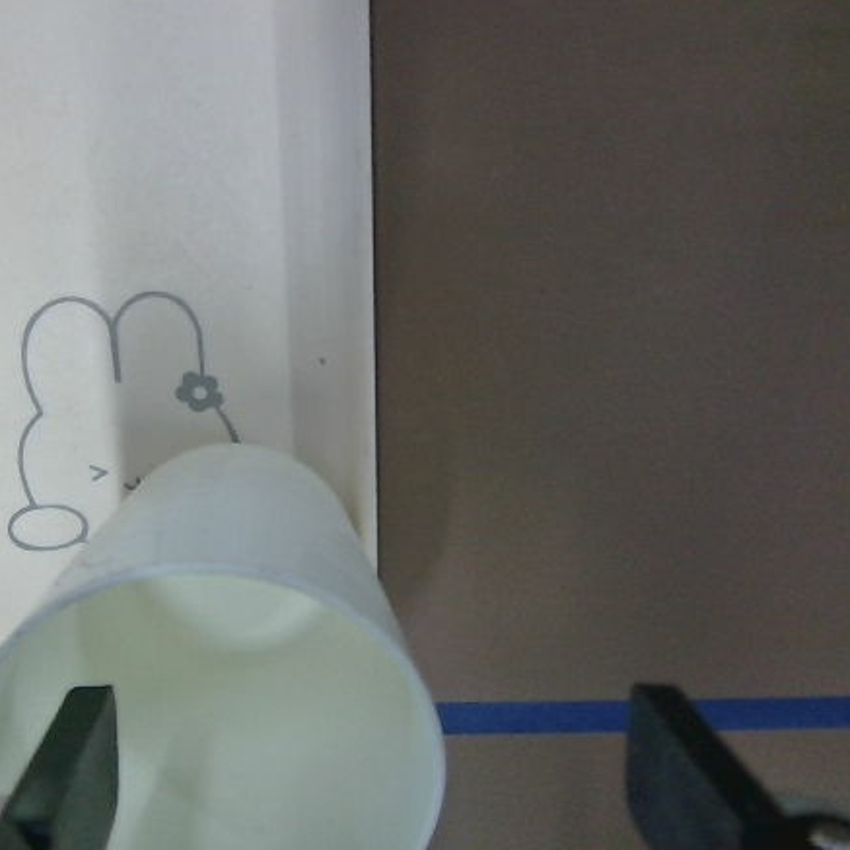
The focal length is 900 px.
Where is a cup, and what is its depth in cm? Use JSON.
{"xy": [279, 728], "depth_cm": 19.9}
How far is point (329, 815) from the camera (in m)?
0.17
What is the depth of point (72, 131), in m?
0.20
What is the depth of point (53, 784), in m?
0.12
